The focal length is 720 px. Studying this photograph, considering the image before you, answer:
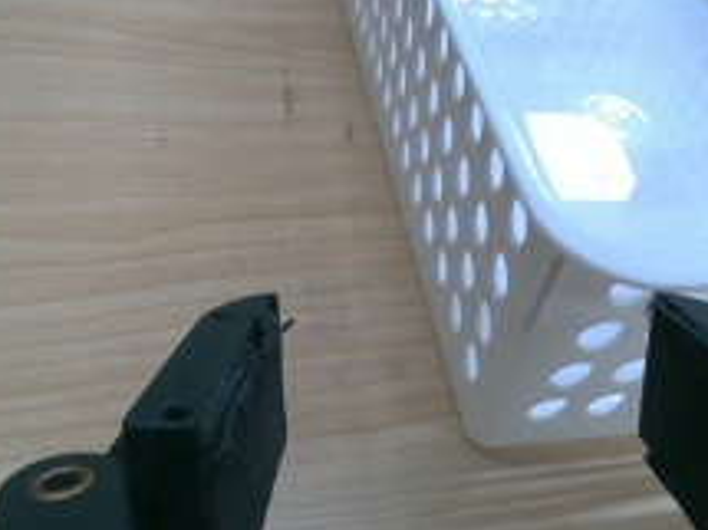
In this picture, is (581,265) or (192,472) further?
(581,265)

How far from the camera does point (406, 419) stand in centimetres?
18.3

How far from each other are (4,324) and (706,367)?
0.554ft

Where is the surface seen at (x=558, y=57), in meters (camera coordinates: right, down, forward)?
(0.089, -0.090, 0.311)

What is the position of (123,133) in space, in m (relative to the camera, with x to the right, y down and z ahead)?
(-0.076, -0.043, 0.243)

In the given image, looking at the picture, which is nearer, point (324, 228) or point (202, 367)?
point (202, 367)

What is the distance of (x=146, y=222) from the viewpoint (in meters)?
0.22

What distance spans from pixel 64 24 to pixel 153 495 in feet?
0.84

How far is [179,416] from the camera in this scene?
72 millimetres

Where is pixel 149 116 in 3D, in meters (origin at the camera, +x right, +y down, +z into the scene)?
(-0.069, -0.050, 0.251)

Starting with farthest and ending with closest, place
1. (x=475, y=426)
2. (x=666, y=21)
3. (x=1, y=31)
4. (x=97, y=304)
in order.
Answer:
(x=666, y=21) → (x=1, y=31) → (x=97, y=304) → (x=475, y=426)

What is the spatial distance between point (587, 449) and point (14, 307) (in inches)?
6.10

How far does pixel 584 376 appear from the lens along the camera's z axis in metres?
0.15

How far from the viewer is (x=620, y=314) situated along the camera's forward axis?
12.3 centimetres

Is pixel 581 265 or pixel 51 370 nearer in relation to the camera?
pixel 581 265

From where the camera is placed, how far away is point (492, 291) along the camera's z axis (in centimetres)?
15.4

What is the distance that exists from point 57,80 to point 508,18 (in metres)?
0.19

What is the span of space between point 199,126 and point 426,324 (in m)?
0.11

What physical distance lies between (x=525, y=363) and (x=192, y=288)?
0.10 meters

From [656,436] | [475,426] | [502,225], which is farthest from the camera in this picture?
[475,426]

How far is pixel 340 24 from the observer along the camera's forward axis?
12.08 inches

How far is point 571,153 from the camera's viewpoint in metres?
0.27

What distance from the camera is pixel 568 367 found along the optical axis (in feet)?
0.48
